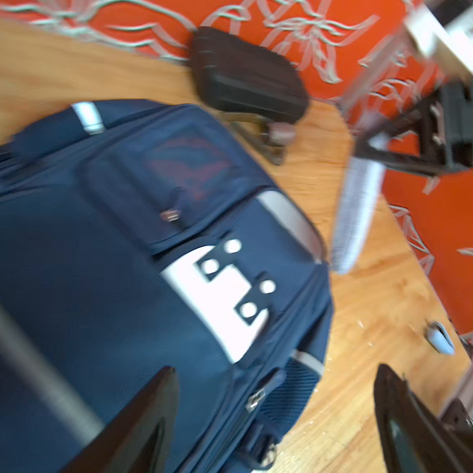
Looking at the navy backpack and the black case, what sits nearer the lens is the navy backpack.
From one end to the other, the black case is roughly 24.2 centimeters.
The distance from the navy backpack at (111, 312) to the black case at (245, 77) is 42.0 centimeters.
